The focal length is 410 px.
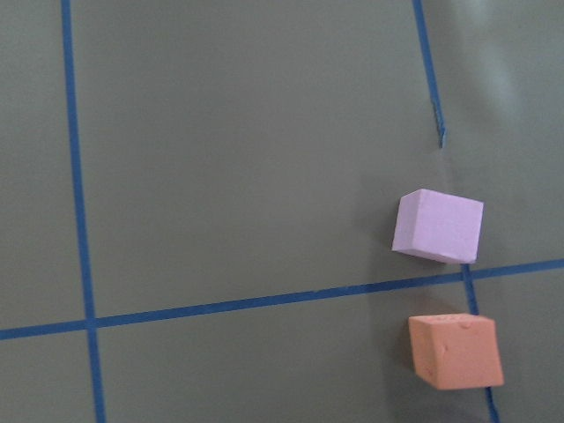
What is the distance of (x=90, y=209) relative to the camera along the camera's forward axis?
1.422ft

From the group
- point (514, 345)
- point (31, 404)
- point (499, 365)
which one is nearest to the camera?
point (499, 365)

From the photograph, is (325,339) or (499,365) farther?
(325,339)

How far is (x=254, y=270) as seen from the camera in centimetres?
43.5

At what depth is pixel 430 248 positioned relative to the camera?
38.6 centimetres

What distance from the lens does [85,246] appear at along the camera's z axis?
1.407 ft

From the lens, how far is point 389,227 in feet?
1.469

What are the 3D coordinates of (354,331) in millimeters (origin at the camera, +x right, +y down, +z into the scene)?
(77, 125, 433)

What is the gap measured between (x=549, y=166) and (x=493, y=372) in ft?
0.812

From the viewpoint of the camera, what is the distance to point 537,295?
447 millimetres

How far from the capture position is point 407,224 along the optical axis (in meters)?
0.410

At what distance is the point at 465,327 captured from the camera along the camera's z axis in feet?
1.233

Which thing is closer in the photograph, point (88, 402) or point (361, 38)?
point (88, 402)

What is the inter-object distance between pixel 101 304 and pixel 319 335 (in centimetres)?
22.9

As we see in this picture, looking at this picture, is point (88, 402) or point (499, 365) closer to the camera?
point (499, 365)

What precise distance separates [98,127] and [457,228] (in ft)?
1.267

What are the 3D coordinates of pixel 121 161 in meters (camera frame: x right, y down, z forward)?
(-0.173, -0.056, 0.441)

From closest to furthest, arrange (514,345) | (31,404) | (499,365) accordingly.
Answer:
1. (499,365)
2. (31,404)
3. (514,345)

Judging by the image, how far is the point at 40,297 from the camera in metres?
0.421

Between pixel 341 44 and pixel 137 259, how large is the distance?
1.081ft

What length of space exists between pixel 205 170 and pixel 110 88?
0.139 meters

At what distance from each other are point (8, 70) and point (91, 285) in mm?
253

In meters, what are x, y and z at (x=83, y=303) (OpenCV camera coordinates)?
(-0.205, 0.093, 0.422)
